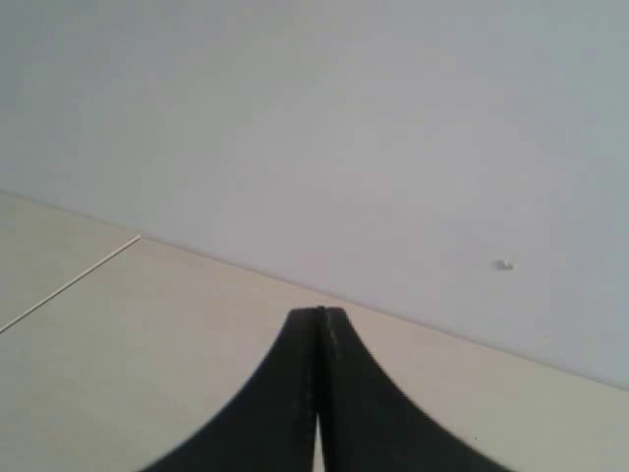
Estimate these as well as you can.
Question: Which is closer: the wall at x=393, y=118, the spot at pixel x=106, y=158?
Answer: wall at x=393, y=118

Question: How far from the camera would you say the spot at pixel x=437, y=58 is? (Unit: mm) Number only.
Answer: 532

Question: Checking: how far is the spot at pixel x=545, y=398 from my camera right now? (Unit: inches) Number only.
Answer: 23.2

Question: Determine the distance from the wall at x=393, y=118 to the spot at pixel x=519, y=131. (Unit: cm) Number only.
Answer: 14.0

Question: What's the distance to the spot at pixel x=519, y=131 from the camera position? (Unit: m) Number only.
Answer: 0.545

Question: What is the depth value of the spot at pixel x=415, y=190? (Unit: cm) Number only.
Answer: 60.2

